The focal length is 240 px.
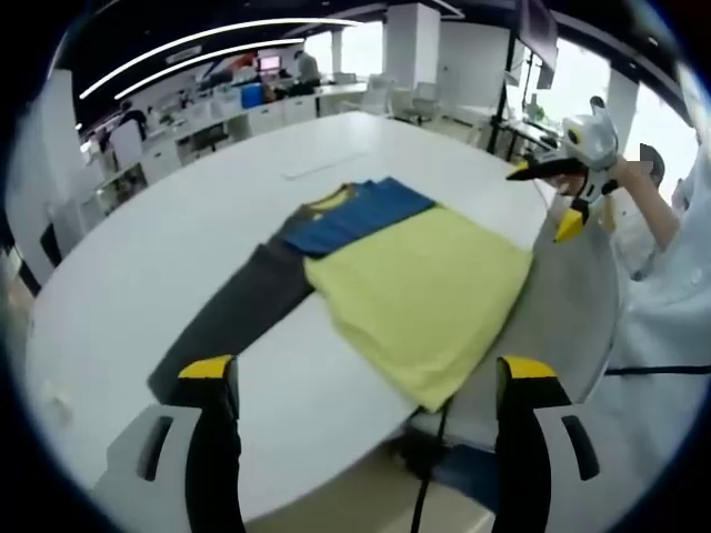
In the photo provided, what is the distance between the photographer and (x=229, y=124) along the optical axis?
89.94 inches

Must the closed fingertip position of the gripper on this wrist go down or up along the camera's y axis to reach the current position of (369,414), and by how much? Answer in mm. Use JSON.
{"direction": "down", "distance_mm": 123}

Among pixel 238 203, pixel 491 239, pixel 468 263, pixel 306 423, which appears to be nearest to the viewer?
pixel 306 423

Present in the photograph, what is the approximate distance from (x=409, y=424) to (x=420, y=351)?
9.5 cm

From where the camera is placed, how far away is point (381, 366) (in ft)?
0.864

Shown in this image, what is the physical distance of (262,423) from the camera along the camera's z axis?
206 millimetres

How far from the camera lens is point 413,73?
3.181 meters

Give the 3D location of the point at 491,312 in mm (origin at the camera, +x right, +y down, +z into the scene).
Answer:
(191, 79, 313)

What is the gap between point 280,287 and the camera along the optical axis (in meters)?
0.345

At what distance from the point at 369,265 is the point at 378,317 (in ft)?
0.311

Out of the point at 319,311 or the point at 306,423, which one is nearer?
the point at 306,423

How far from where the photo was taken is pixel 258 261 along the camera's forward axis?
38.0cm

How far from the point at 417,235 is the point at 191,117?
2379mm

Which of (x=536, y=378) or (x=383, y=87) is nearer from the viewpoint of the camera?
(x=536, y=378)

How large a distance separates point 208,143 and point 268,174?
9.002 ft

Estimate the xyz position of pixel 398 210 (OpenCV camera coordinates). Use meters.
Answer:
(0.069, -0.104, 0.479)

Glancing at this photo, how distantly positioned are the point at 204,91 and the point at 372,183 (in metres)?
6.401

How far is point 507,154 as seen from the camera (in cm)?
163.2

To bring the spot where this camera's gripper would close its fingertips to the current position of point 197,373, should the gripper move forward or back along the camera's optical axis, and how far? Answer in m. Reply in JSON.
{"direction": "back", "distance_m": 0.051}

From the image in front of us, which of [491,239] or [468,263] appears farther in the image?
[491,239]

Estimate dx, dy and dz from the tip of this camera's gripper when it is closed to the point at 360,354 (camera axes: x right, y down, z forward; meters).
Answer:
(-0.003, 0.067, 0.152)

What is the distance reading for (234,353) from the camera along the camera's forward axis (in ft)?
0.868

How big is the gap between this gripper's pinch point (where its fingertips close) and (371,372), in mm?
160

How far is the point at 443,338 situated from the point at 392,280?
0.384 feet

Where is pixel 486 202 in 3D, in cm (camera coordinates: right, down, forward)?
(30.6, -14.6, 53.0)

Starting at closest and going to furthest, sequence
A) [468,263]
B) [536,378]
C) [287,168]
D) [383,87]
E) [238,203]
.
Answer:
[536,378] < [468,263] < [238,203] < [287,168] < [383,87]

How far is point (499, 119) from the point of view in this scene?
2.729 ft
